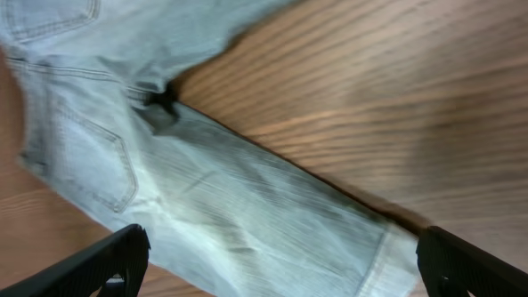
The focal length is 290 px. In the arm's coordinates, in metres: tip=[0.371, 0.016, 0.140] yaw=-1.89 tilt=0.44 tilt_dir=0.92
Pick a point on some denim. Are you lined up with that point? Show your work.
Denim: at (258, 233)
Spot straight below the gripper: (360, 130)
Gap right in the picture ~ -0.094 m
Gap up in the picture ~ -0.121 m
Picture right, in the arm's axes = (cos(yaw), sin(yaw)) = (cos(-1.89), sin(-1.89)) = (-0.314, -0.949)
Picture up, in the arm's axes = (-sin(yaw), cos(yaw)) = (0.949, -0.314)
Move = gap right * picture right + gap up * picture up = -0.094 * (-0.314, -0.949) + (-0.121) * (0.949, -0.314) = (-0.085, 0.127) m
Goal = tip + move = (0.371, 0.016) + (-0.085, 0.127) = (0.286, 0.143) m
Distance to move = sqrt((-0.085)**2 + 0.127**2) = 0.153 m
Lined up (within 0.02 m)? 0.153 >= 0.02, so no
